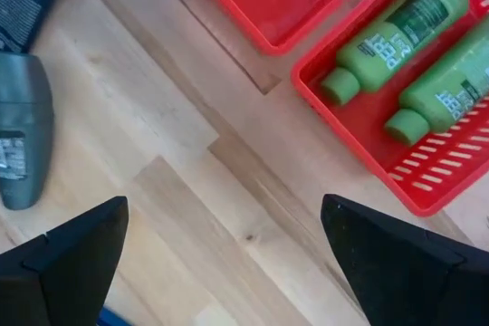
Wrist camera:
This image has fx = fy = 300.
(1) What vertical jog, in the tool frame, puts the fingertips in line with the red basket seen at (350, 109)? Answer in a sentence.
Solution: The up/down move of the end effector in its own frame that lines it up with the red basket seen at (350, 109) is 18 mm up.
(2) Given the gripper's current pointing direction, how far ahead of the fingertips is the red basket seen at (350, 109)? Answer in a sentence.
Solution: Measured along the approach axis, the fingertips are short of the red basket seen at (350, 109) by 115 mm.
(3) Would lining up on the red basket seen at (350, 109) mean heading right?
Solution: yep
